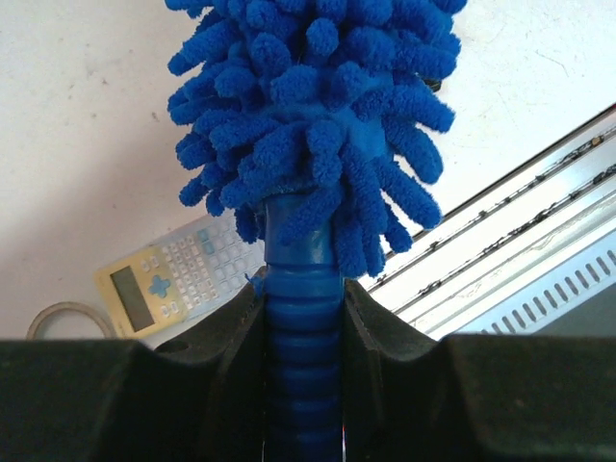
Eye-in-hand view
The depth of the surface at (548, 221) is 0.342 m.
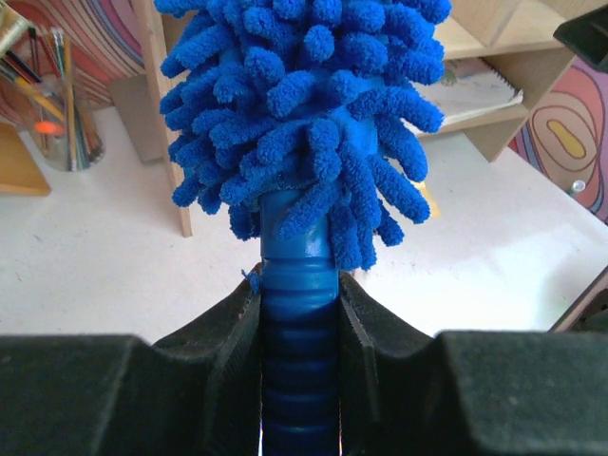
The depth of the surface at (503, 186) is 0.681 m.
